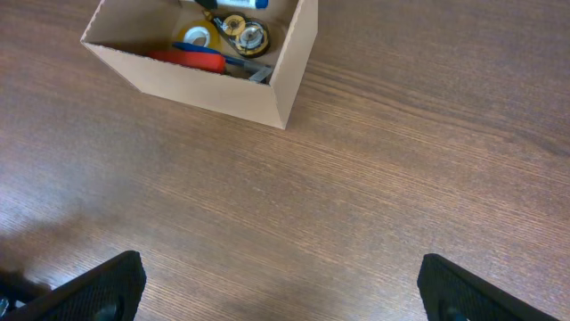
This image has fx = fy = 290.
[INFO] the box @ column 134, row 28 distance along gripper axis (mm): 279
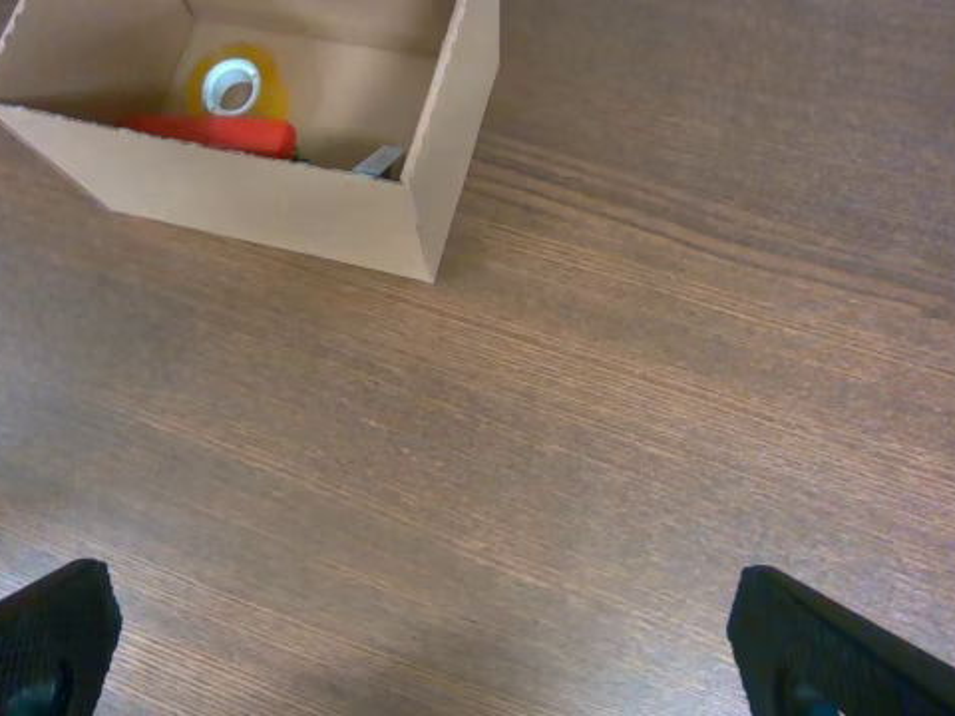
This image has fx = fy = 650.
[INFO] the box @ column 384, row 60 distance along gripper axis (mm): 330
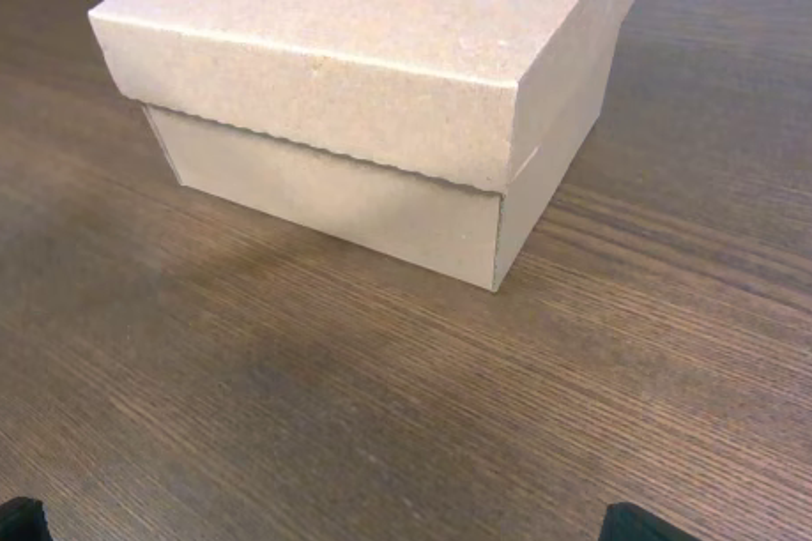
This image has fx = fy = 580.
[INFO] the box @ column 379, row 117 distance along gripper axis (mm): 143
